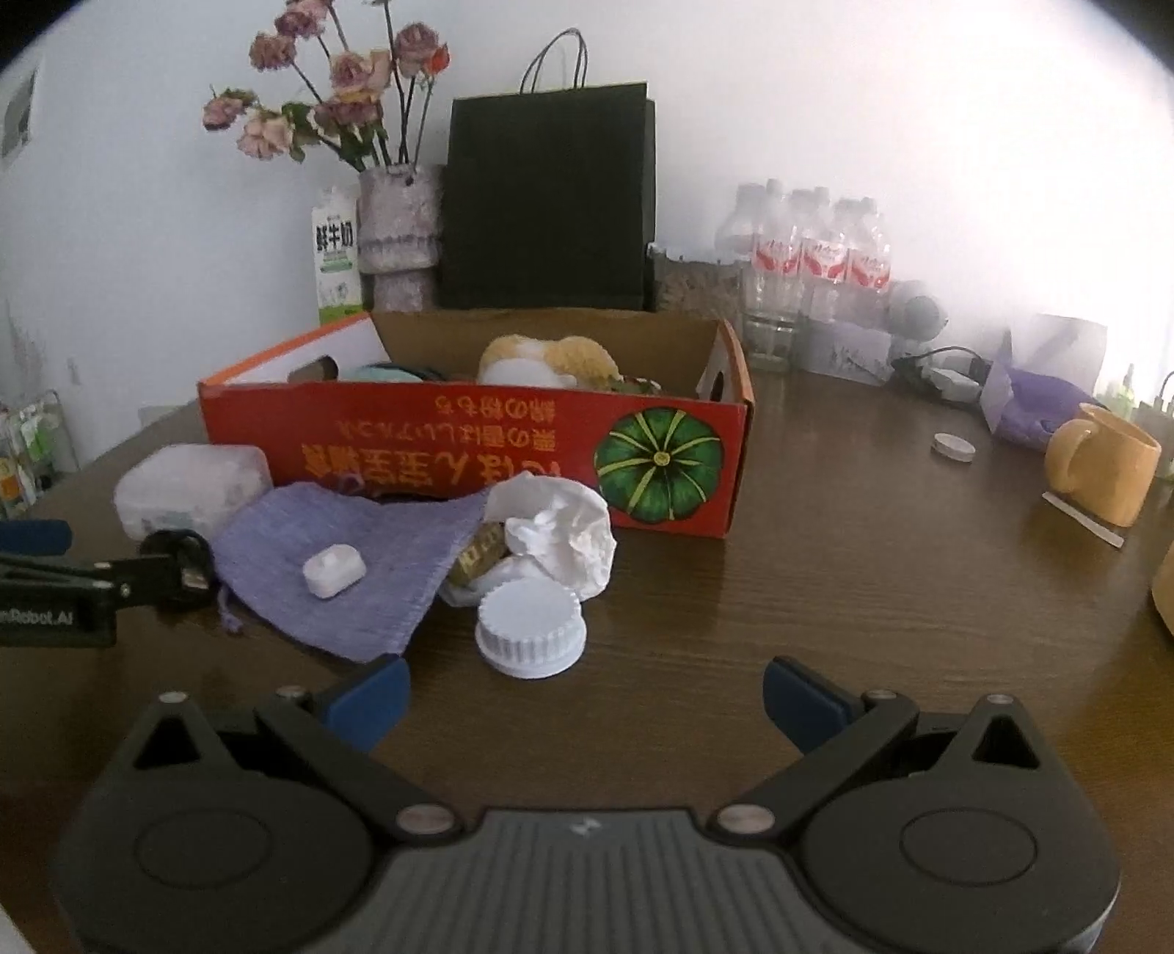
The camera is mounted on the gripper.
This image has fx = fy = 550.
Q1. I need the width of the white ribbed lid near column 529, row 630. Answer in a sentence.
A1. In reality, the white ribbed lid near column 529, row 630 is 40 millimetres wide.

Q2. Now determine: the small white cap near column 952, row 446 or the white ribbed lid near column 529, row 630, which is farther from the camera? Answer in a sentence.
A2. As for the small white cap near column 952, row 446 and the white ribbed lid near column 529, row 630, the farther away is the small white cap.

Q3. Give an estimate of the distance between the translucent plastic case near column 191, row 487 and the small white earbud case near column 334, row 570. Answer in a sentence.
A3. Going straight from the translucent plastic case near column 191, row 487 to the small white earbud case near column 334, row 570 covers 112 millimetres.

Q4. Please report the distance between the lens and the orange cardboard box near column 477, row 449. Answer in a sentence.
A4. From where the picture was taken, the orange cardboard box near column 477, row 449 is about 263 millimetres away.

